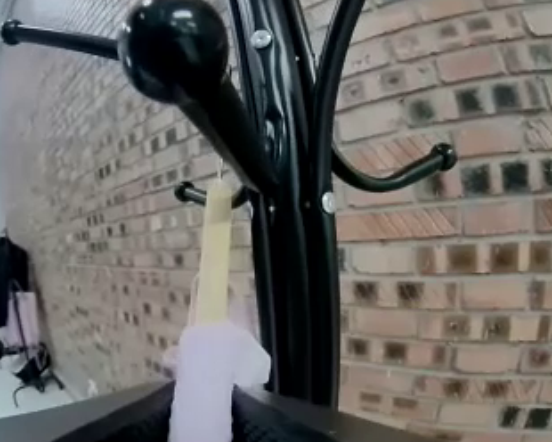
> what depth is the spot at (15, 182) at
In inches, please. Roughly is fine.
Approx. 60 in
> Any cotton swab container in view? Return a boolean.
False
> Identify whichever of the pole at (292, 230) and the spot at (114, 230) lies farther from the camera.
The spot at (114, 230)
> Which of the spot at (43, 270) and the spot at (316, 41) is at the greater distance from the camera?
The spot at (43, 270)
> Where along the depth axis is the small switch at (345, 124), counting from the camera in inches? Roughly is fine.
No small switch in view, so I can't say.
